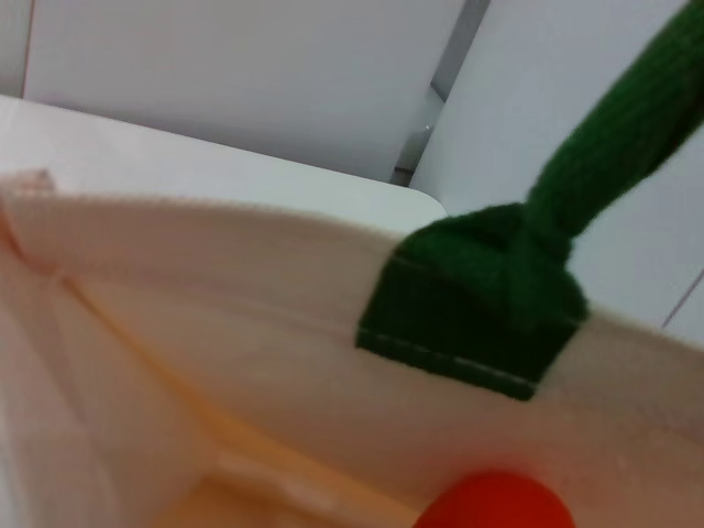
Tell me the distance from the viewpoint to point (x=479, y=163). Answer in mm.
687
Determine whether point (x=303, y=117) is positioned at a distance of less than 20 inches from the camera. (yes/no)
No
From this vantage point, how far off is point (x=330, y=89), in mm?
722
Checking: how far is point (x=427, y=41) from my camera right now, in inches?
28.6
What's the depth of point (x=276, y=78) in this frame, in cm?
69.4
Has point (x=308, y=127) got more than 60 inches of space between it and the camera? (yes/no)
No
